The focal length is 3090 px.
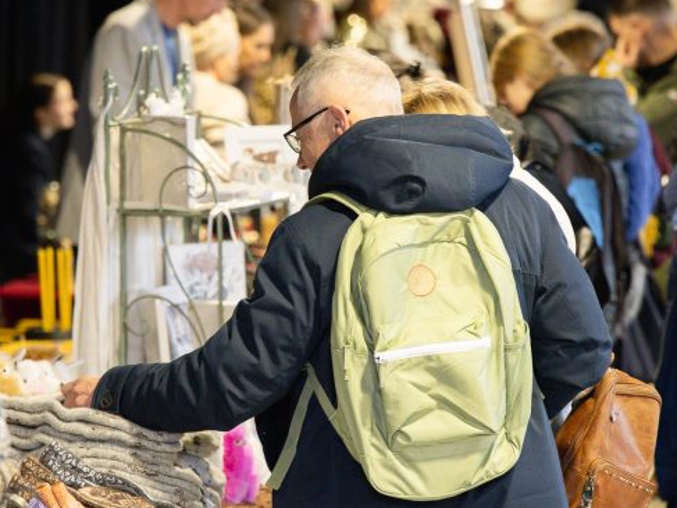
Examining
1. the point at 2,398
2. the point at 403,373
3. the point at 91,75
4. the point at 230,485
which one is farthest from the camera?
the point at 91,75

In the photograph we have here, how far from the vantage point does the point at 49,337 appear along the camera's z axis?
833 cm

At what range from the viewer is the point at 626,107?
311 inches

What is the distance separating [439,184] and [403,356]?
25 centimetres

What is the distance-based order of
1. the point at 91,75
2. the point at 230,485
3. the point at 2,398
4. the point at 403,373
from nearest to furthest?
1. the point at 403,373
2. the point at 2,398
3. the point at 230,485
4. the point at 91,75

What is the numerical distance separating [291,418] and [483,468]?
31 centimetres

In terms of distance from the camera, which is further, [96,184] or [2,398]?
[96,184]

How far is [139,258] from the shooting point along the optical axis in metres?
6.36

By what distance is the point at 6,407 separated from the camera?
205 inches

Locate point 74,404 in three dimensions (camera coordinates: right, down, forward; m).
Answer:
(-0.43, 0.25, 5.05)

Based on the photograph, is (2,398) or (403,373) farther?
(2,398)

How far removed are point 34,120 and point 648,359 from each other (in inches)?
201

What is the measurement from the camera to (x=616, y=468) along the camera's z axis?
202 inches

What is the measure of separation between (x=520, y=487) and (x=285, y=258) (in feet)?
1.51

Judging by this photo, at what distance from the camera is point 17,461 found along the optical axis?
5.08m

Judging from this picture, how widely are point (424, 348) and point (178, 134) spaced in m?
2.22

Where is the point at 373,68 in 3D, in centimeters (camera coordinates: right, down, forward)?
(5, -27, 457)

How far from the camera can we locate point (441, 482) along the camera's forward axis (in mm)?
4151

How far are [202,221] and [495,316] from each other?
2524mm

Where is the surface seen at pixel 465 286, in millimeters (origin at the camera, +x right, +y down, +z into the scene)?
(171, 43, 4187)

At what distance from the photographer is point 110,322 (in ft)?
20.6

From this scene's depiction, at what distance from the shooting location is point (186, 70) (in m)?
6.80

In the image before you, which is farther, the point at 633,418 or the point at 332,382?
the point at 633,418
